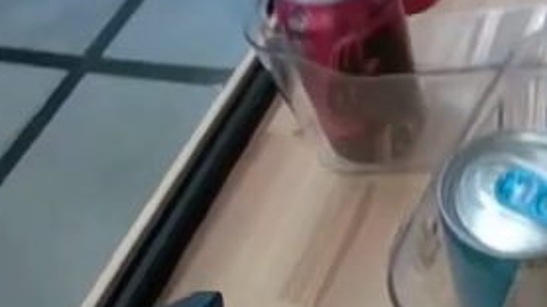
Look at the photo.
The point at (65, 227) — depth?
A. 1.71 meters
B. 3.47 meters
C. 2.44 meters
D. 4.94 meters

A

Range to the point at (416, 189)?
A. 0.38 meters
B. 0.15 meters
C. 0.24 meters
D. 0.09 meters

A

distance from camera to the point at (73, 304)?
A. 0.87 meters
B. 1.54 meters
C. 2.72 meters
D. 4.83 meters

B

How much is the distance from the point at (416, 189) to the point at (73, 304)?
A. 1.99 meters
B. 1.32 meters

B

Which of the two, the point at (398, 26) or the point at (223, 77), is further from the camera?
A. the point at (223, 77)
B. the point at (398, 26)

A

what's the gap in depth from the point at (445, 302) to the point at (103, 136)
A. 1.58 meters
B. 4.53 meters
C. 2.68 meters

A

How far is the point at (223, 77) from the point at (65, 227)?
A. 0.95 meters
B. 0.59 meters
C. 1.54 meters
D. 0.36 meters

B

